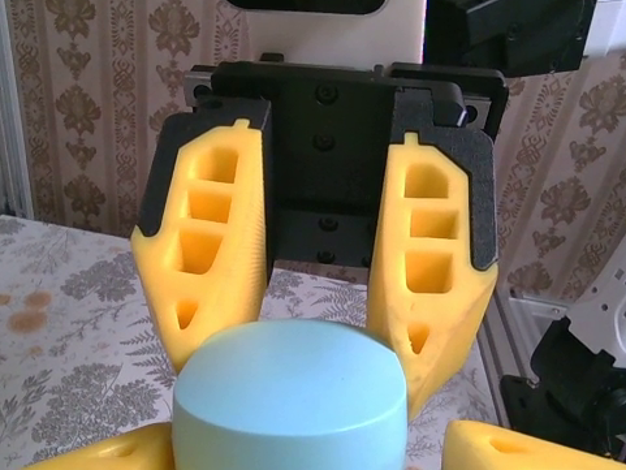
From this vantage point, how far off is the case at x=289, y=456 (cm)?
approx. 6.7 centimeters
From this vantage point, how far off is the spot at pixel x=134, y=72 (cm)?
approx. 70.0 centimeters
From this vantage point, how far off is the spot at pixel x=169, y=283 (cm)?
approx. 10.7 centimeters
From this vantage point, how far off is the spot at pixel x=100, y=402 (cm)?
approx. 47.5 centimeters
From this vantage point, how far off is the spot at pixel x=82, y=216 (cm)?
approx. 81.7 centimeters
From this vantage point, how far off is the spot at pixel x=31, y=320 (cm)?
approx. 55.9 centimeters
